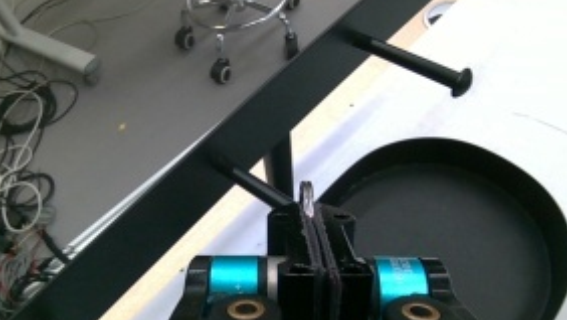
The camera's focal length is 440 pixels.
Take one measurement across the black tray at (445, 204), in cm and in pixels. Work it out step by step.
Actual size ~ 15.3 cm
Opposite edges: (359, 160), (565, 293)
Apparent size = sqrt((565 - 359)**2 + (293 - 160)**2) = 245 px
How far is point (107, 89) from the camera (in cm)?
139.1
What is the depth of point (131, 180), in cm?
120.8
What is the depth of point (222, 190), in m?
0.138
